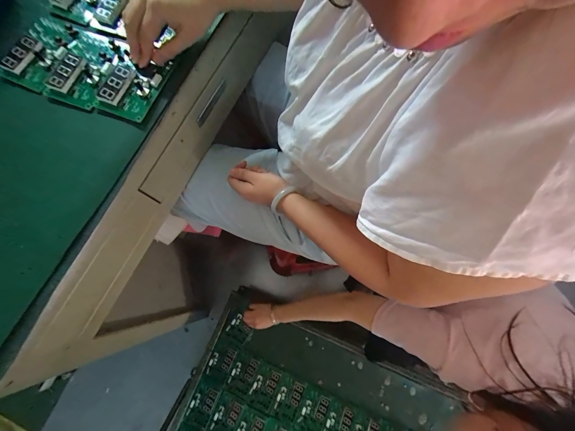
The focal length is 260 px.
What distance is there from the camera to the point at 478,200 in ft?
0.464

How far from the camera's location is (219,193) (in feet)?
1.821

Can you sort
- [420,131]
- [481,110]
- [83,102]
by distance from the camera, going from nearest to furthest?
[481,110]
[420,131]
[83,102]

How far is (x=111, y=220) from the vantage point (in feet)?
1.195

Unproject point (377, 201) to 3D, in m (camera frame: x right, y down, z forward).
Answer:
(0.067, -0.010, 0.189)

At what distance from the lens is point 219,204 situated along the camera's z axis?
560 mm

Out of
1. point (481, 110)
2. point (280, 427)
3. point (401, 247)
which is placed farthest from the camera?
point (280, 427)

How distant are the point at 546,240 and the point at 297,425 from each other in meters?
0.867

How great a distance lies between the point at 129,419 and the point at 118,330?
71.0cm

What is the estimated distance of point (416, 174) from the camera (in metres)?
0.157

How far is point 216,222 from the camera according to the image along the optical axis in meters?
0.561

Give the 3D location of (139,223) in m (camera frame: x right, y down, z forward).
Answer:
(-0.244, 0.013, 0.424)

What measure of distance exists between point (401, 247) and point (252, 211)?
0.446 m

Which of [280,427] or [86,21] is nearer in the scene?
[86,21]

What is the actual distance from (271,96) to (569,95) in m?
0.553

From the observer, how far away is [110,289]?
425mm

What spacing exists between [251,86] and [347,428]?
0.955m

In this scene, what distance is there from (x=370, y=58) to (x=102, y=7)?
0.444 metres

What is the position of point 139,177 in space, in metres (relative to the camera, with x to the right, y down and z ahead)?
(-0.216, -0.056, 0.377)

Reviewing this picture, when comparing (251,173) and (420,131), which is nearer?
(420,131)

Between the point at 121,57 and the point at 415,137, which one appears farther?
the point at 121,57

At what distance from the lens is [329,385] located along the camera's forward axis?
30.40 inches

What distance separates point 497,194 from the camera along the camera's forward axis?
134 millimetres
